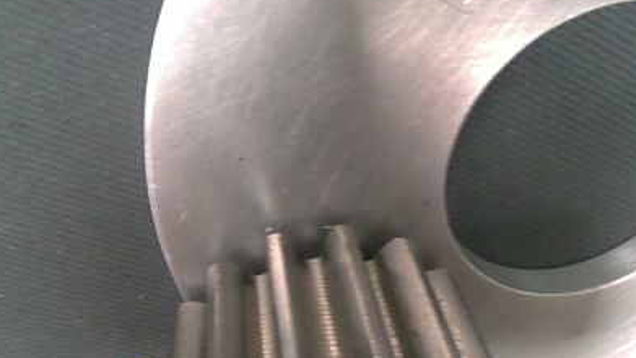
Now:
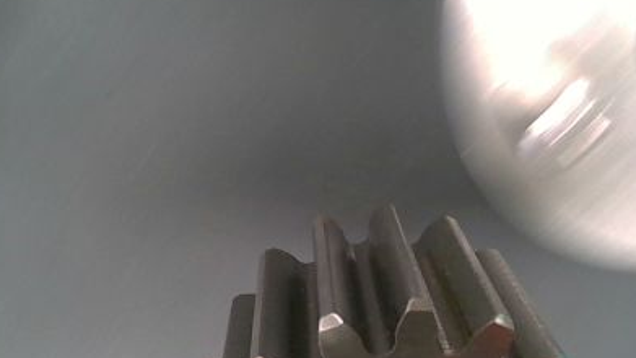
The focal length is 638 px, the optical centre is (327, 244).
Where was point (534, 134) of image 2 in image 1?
hidden
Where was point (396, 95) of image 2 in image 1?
[104, 307]
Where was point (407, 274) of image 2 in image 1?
on the gripper
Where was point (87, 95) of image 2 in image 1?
out of view
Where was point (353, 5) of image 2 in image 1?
[1, 207]
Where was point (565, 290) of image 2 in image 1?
out of view
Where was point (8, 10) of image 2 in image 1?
out of view
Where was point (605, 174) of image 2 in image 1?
out of view
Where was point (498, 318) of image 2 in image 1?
on the gripper
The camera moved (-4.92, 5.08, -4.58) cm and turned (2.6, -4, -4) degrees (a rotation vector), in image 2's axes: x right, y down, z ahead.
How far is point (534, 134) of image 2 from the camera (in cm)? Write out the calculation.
Same point in image 1: hidden, so can't triangulate
Depth ≈ 15.9 cm
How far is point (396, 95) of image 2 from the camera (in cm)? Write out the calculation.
Same point in image 1: (104, 307)
Lens distortion: small
Corrected for the turn = (104, 307) rotated by (-2.6, 4, 4) degrees = (147, 321)
Disparity in x = 147 - 396 = -249 px
Pixels from centre = 147 - 327 = -180 px
Depth = (focal length * move right - pixels from centre * move ahead) / disparity = (638 * (-4.92) - (-180) * (-4.58)) / (-249) = (-3138.96 - 824.4) / (-249) = -3963.36 / (-249) = 15.9 cm
